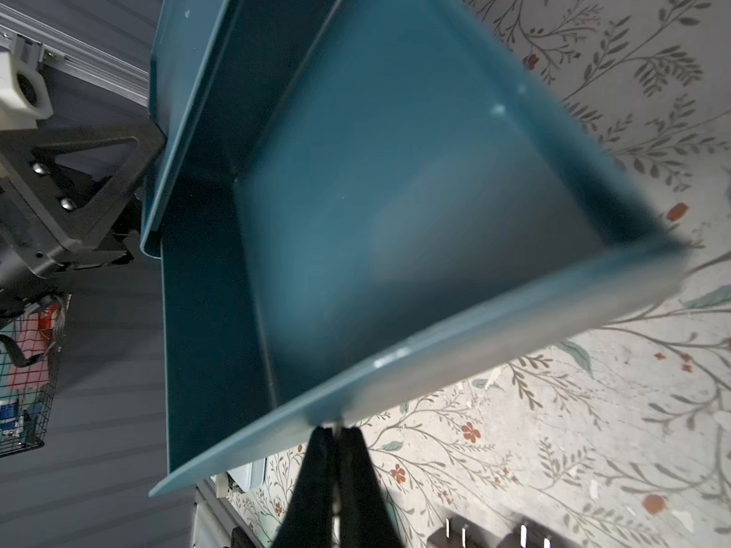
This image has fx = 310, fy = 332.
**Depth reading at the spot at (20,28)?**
44.1 centimeters

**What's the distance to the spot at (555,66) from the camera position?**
24.5 centimeters

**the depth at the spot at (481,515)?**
24.5 centimeters

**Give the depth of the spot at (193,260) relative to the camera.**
18.0 centimeters

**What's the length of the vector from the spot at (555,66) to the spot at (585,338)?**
19.0 centimeters

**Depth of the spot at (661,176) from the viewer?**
19.7 centimeters

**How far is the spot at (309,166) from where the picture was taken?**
16.2 centimeters

